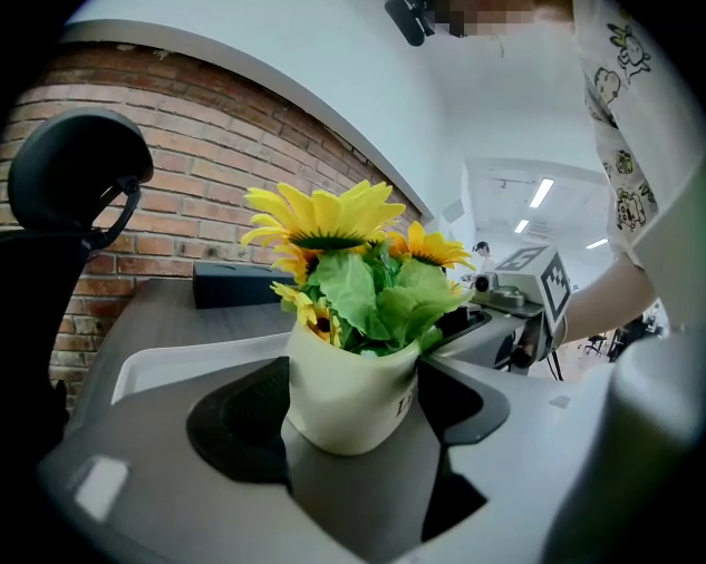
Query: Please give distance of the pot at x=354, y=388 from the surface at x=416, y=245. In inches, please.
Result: 4.2 in.
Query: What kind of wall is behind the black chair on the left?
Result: It is a brick wall.
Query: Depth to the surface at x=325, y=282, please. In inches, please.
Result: 3.8 in.
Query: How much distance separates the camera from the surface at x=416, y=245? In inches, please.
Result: 4.7 in.
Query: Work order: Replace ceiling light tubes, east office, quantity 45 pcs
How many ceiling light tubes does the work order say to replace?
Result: 45 pcs
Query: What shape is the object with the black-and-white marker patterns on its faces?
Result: A cube
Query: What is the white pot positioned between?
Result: The two black gripper fingers
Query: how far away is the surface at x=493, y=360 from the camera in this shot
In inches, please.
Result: 3.7 in.
